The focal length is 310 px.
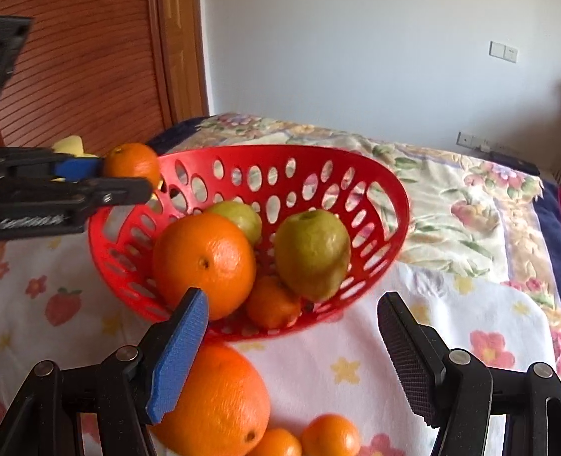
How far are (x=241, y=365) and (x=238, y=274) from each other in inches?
2.59

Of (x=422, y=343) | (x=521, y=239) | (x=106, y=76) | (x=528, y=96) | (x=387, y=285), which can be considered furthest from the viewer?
(x=528, y=96)

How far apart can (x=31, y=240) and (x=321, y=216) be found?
0.404m

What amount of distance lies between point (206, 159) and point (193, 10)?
200.2 cm

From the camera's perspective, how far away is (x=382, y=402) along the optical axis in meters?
0.195

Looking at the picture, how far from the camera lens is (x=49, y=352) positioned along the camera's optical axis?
0.216 metres

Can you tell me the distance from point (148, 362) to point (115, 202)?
0.416 ft

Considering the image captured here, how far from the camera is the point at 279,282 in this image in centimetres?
23.8

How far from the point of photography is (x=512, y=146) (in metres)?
1.453

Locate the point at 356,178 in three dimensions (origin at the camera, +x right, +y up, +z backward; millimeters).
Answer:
(72, 47, -283)

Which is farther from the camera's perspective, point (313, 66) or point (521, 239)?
point (313, 66)

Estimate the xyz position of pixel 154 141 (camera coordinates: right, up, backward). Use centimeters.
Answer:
(-49.3, 32.9, -109.0)

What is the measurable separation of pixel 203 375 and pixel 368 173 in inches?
8.49

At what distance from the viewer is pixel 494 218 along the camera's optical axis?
29.68 inches

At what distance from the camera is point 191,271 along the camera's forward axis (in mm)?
193

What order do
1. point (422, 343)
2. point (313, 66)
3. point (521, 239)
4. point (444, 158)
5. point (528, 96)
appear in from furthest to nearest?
point (313, 66)
point (528, 96)
point (444, 158)
point (521, 239)
point (422, 343)

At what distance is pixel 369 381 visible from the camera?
8.27 inches

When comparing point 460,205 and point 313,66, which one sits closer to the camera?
point 460,205

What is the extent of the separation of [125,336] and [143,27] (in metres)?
1.091

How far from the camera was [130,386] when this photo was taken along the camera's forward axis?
0.068 meters

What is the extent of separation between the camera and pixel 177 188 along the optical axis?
30.6 centimetres

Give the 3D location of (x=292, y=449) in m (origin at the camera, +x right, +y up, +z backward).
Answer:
(0.006, -0.136, -0.153)

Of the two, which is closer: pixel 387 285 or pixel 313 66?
pixel 387 285
